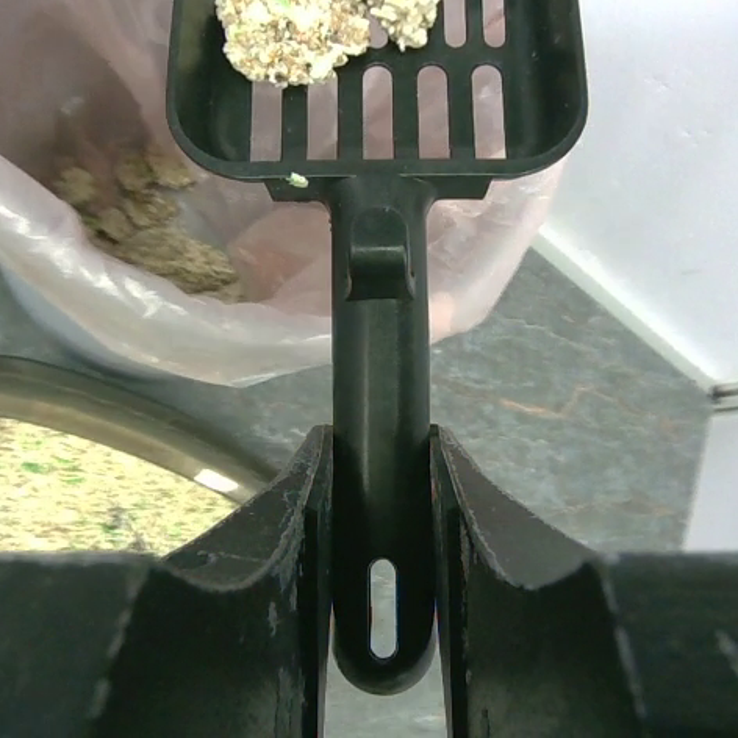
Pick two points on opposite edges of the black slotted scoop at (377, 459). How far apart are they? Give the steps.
Real size ≈ 16.2 cm
Endpoints: (377, 49), (377, 691)
Apparent size = 691 - 49 = 642 px
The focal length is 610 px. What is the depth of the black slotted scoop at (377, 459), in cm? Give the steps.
Distance from the camera = focal length * real size / apparent size = 610 * 16.2 / 642 = 15.4 cm
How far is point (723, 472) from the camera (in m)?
0.718
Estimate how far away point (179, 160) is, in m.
0.423
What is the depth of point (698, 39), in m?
0.417
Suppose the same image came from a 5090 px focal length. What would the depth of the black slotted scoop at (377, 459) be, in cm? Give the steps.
Distance from the camera = focal length * real size / apparent size = 5090 * 16.2 / 642 = 128.4 cm
